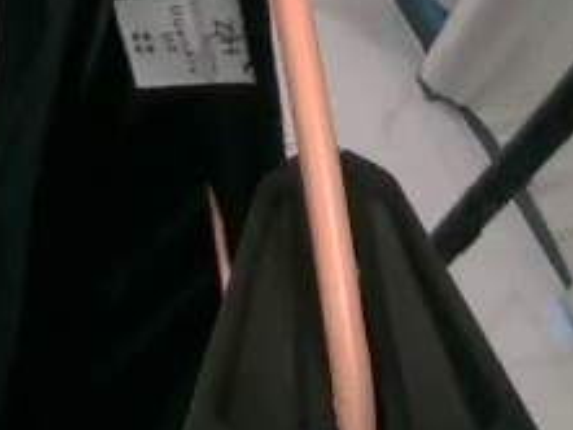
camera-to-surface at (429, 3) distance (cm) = 193
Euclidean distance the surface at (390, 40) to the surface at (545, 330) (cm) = 74
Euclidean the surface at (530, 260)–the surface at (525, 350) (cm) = 22
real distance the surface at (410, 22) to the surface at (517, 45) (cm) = 32
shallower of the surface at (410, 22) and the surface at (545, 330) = surface at (545, 330)
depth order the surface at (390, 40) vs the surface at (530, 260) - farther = surface at (390, 40)
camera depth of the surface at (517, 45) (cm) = 171
